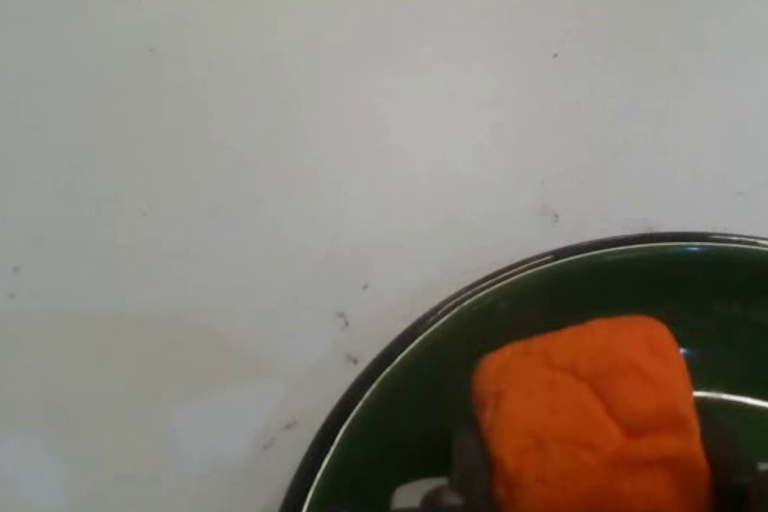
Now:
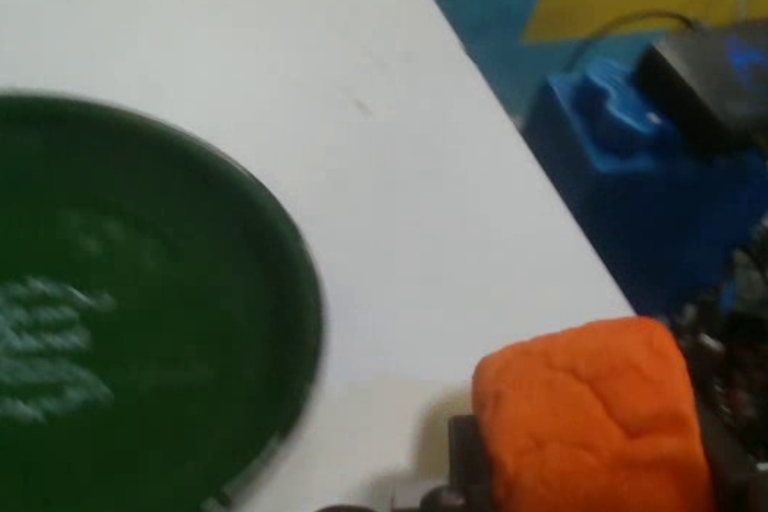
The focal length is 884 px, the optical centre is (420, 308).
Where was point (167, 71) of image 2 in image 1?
[745, 168]
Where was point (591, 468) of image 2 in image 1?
moved
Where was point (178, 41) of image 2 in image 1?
[738, 121]
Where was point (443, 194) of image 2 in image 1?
out of view
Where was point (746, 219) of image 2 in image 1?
out of view
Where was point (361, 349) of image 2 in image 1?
out of view
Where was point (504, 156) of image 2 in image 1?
out of view
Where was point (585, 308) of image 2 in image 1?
out of view
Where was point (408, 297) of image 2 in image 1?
out of view
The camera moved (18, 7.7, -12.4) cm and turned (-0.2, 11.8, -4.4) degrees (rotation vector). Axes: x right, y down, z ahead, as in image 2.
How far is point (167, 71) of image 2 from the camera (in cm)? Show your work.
In image 1: (745, 168)
Lens distortion: small
With the camera's turn undone = (745, 168) rotated by (0.2, -11.8, 4.4) degrees = (560, 190)
Shift in x = 560 − 167 = 393 px
Pixels from centre = 560 − 420 = 140 px
Depth = (focal length × move right − pixels from centre × move ahead) / shift = (884 × 18 − 140 × (-12.4)) / 393 = (15912 − (-1736)) / 393 = 17648 / 393 = 44.9 cm
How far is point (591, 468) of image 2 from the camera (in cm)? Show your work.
In image 1: it moved, so can't triangulate
Depth by eye ≈ 15.6 cm
